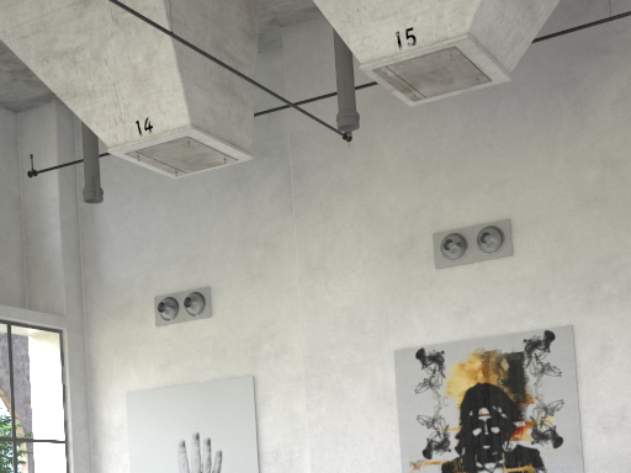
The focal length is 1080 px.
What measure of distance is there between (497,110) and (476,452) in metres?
4.28

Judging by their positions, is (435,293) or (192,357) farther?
(192,357)

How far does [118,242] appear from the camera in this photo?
17.3 m

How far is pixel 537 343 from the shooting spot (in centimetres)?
1318

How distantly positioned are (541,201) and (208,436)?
5892 mm

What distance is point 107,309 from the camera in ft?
56.3

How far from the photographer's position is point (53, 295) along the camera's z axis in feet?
56.3

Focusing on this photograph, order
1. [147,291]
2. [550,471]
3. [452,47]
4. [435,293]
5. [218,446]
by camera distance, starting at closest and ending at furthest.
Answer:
1. [452,47]
2. [550,471]
3. [435,293]
4. [218,446]
5. [147,291]

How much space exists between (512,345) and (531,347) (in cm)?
25

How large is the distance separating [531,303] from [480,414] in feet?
4.90

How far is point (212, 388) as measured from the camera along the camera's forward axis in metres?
15.9

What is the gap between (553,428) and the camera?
12.9 m

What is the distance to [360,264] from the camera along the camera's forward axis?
14608 millimetres

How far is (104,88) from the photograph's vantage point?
11947mm

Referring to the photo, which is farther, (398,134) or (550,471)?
(398,134)

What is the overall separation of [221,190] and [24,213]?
3.54 m

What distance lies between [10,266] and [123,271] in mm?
1818

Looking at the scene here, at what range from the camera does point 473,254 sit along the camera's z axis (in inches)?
544

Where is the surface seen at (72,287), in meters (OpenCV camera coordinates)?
(-3.85, 0.81, 17.26)

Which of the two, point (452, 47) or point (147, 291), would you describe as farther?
point (147, 291)

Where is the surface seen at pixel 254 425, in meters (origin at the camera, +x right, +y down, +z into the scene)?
(-0.88, 2.70, 15.41)

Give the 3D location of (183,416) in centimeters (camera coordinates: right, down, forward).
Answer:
(-199, 268, 1605)

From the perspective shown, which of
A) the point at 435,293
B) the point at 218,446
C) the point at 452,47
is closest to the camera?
the point at 452,47
